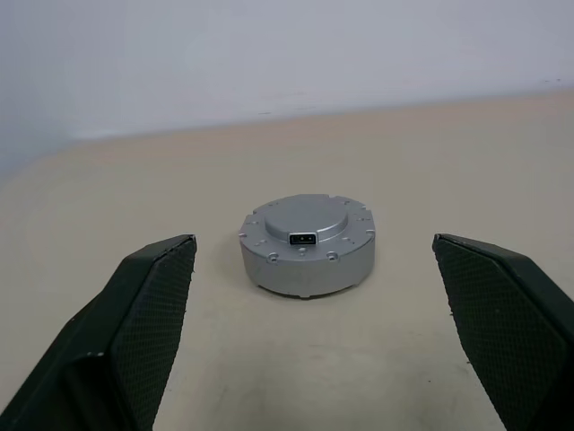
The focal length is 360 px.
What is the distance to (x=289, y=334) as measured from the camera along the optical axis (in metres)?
0.188

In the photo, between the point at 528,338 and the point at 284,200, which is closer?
the point at 528,338

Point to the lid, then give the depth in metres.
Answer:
(303,219), 0.220 metres

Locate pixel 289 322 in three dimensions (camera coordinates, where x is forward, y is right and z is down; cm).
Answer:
(19.6, 0.1, 5.8)

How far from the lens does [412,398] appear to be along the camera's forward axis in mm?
144

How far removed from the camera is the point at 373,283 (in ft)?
0.708

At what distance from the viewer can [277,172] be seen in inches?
15.27

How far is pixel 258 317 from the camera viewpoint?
0.203 metres

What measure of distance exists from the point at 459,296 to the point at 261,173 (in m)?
0.319

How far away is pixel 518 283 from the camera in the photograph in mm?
67

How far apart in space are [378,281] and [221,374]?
10.6 cm

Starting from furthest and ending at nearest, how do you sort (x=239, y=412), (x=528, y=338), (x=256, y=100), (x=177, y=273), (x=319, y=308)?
1. (x=256, y=100)
2. (x=319, y=308)
3. (x=239, y=412)
4. (x=177, y=273)
5. (x=528, y=338)

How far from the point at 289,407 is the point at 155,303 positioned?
110mm

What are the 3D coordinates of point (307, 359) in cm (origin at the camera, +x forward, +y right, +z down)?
(17.3, 1.0, 6.9)

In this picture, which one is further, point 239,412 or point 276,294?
point 276,294

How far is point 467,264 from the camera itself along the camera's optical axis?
84 mm

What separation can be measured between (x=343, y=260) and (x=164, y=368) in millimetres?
137

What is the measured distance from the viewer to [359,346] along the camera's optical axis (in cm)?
17.6
